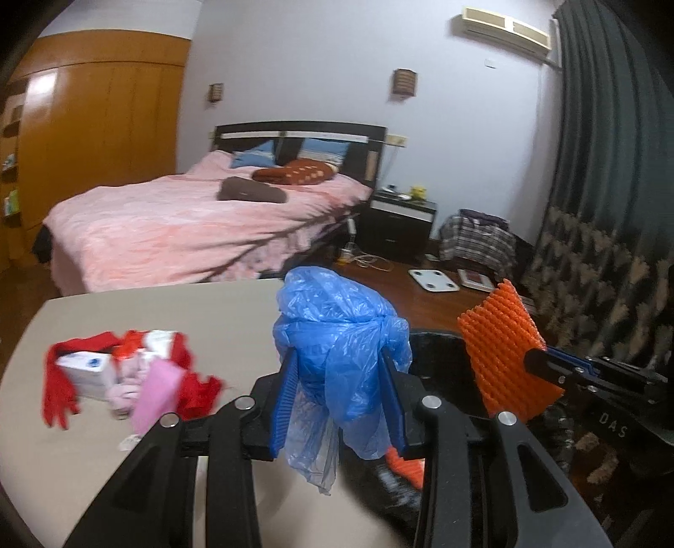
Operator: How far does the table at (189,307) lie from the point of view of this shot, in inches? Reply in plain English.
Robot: From where the picture was taken, the table at (189,307) is about 15.2 in away.
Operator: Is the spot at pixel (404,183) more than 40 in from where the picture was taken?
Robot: Yes
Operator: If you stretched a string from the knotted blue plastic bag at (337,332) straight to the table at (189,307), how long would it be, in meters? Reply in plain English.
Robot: The vector from the knotted blue plastic bag at (337,332) to the table at (189,307) has a length of 0.367 m.
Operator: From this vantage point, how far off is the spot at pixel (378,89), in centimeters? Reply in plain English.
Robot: The distance from the camera to the spot at pixel (378,89) is 170.9 cm.
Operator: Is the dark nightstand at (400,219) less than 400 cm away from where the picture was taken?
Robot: Yes
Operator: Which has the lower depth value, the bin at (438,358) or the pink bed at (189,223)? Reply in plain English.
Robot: In this photo, of the bin at (438,358) and the pink bed at (189,223), the one closer to the camera is the bin.
